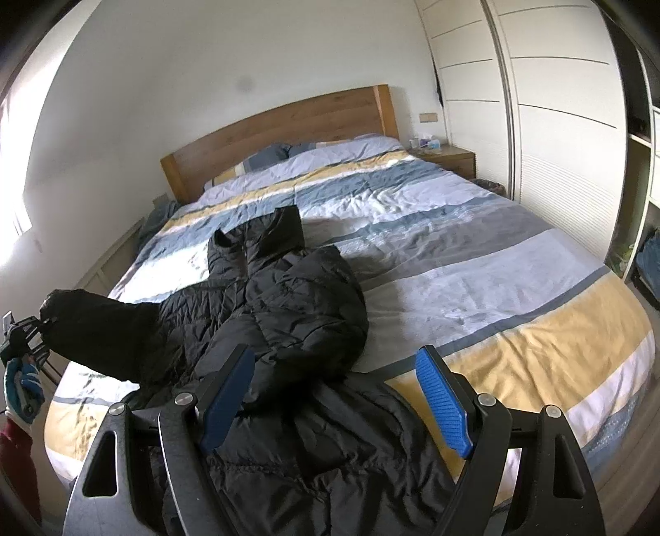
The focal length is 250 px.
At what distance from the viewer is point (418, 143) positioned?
1745mm

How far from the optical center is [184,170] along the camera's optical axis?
1.583 metres

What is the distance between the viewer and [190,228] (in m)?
1.180

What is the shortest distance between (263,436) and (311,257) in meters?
0.324

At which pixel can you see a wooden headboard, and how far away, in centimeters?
(289,120), 155.6 centimeters

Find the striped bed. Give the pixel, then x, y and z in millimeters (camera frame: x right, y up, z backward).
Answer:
[474,264], at (293, 36, -476)

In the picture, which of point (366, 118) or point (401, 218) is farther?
point (366, 118)

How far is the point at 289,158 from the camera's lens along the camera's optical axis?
1.641 m

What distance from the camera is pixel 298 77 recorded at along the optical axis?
1401 mm

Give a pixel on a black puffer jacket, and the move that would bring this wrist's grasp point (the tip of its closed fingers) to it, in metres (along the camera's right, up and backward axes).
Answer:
(285,305), offset (-0.081, -0.001, -0.261)

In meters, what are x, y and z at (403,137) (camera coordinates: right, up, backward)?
(0.561, 1.204, -1.804)

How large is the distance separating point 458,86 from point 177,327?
220.8 centimetres

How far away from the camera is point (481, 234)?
55.0 centimetres

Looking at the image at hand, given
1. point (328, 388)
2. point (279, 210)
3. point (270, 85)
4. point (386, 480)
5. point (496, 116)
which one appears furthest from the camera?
point (270, 85)

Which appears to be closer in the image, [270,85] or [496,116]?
[496,116]

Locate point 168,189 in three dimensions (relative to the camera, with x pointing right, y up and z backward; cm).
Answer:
(-140.8, 77.4, -167.6)

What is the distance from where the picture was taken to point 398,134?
1.718 meters

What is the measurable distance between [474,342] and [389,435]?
0.205 m

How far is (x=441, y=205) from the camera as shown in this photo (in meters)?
0.718

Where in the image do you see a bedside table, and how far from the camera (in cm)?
[450, 159], 159.2 cm

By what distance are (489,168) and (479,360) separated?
5.693ft
